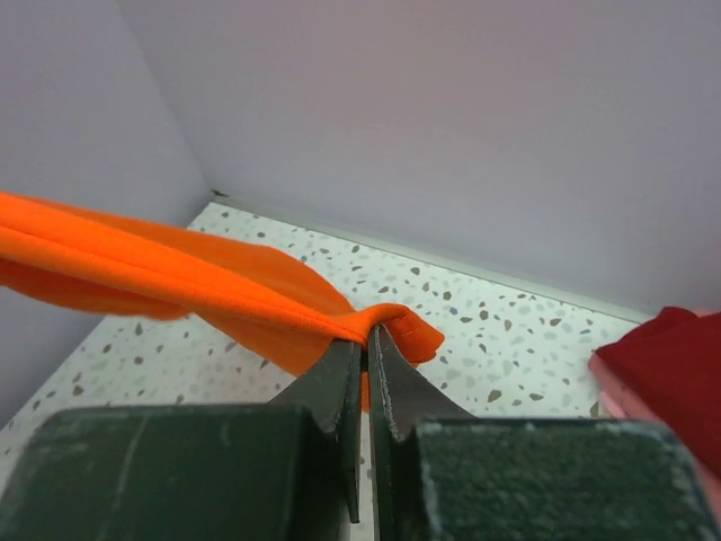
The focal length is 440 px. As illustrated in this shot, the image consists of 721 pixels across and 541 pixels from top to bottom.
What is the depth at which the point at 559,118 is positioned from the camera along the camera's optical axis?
541 millimetres

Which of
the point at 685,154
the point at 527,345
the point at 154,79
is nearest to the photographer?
the point at 685,154

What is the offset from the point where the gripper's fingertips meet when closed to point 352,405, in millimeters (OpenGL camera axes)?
(-2, -7, 65)

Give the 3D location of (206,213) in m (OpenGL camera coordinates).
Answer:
(-0.361, 0.141, -0.980)

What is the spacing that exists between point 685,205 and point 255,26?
634 mm

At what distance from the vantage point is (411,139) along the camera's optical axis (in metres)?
0.666

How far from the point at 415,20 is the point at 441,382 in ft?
1.618

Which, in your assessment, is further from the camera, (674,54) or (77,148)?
(77,148)

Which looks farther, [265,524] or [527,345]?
[527,345]

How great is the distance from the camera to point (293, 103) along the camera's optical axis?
0.720 meters

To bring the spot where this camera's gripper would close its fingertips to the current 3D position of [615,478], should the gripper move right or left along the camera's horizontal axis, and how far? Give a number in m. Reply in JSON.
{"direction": "right", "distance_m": 0.019}

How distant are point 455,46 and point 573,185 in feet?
0.790

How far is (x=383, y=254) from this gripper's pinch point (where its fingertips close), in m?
0.696

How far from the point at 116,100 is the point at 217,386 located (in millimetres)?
536

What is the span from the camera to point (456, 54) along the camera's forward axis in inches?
21.28

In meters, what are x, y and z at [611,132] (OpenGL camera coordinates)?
(0.289, 0.173, -0.525)

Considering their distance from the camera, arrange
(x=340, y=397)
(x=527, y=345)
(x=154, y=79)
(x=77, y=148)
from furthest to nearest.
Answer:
(x=154, y=79), (x=77, y=148), (x=527, y=345), (x=340, y=397)

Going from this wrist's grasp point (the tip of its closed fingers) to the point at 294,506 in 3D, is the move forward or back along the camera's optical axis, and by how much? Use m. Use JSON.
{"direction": "back", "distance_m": 0.111}

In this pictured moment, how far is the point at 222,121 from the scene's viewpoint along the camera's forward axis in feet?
2.732

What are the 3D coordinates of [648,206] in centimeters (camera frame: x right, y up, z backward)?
(36.4, 9.2, -57.2)

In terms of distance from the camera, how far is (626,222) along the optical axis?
1.979 ft

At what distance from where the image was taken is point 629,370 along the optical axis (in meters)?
0.553

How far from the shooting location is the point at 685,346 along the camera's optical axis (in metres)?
0.554

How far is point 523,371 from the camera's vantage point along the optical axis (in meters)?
0.665

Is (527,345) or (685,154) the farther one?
(527,345)

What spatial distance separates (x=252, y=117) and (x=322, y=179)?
164 mm

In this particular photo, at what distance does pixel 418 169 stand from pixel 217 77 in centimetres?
38.0
